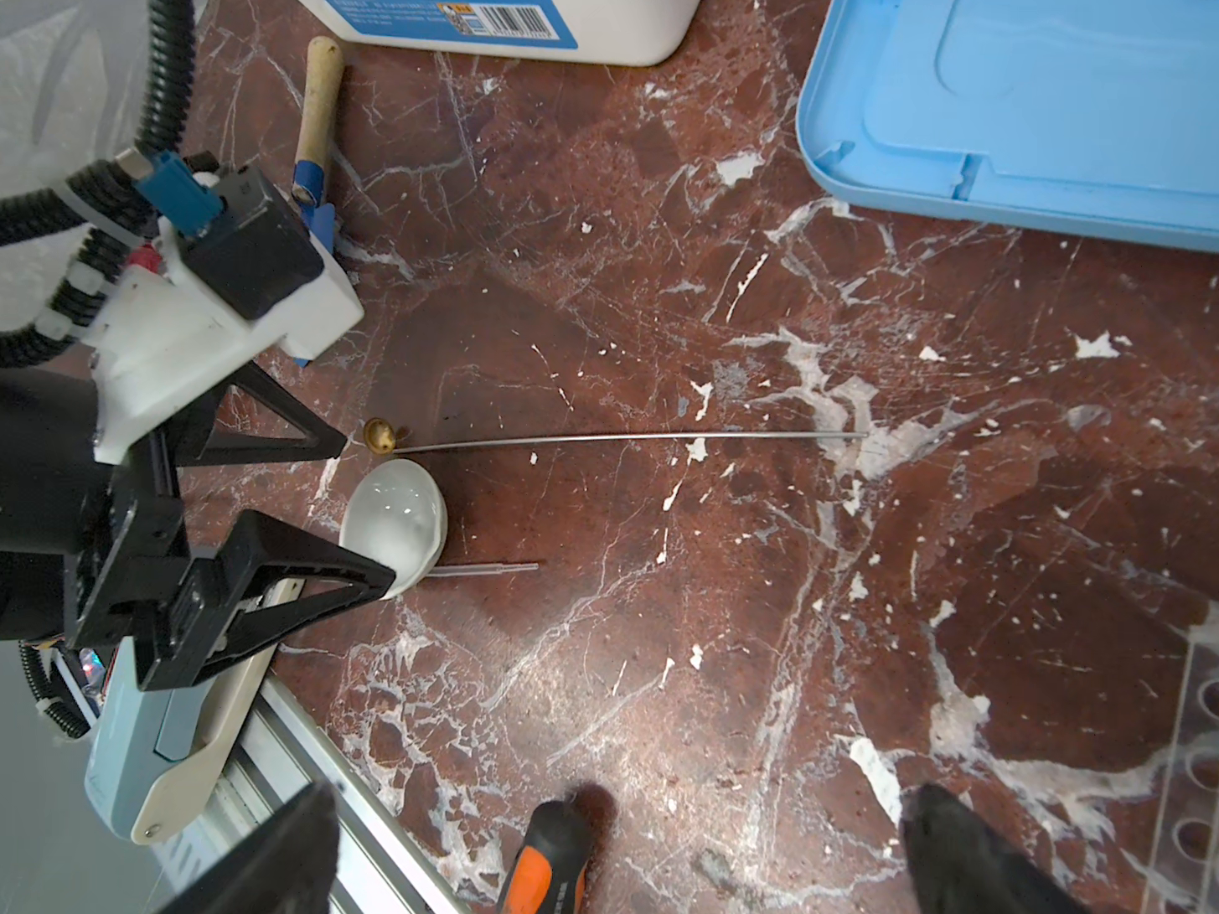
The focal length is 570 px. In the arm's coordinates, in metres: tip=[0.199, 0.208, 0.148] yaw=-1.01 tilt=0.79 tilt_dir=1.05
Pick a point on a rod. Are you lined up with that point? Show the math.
Rod: at (604, 436)
Where the gripper would land if lowered straight down: (762, 696)
Gap right in the picture ≈ -0.066 m
Gap up in the picture ≈ 0.105 m
Picture right, in the arm's axes = (cos(yaw), sin(yaw)) = (cos(-1.01), sin(-1.01)) = (0.532, -0.847)
Picture up, in the arm's axes = (-sin(yaw), cos(yaw)) = (0.847, 0.532)
Move = gap right × picture right + gap up × picture up = -0.066 × (0.532, -0.847) + 0.105 × (0.847, 0.532) = (0.054, 0.112) m
Target = tip + move = (0.199, 0.208) + (0.054, 0.112) = (0.253, 0.320) m
Length of the move = √(0.054² + 0.112²) = 0.124 m
Lined up (within 0.02 m)? 0.124 ≥ 0.02, so no
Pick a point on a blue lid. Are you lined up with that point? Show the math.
Blue lid: at (1123, 109)
Where the gripper would land if lowered straight down: (762, 696)
Gap right in the picture ≈ 0.136 m
Gap up in the picture ≈ 0.190 m
Picture right, in the arm's axes = (cos(yaw), sin(yaw)) = (cos(-1.01), sin(-1.01)) = (0.532, -0.847)
Picture up, in the arm's axes = (-sin(yaw), cos(yaw)) = (0.847, 0.532)
Move = gap right × picture right + gap up × picture up = 0.136 × (0.532, -0.847) + 0.190 × (0.847, 0.532) = (0.233, -0.014) m
Target = tip + move = (0.199, 0.208) + (0.233, -0.014) = (0.432, 0.194) m
Length of the move = √(0.233² + (-0.014)²) = 0.233 m
Lined up (within 0.02 m)? 0.233 ≥ 0.02, so no
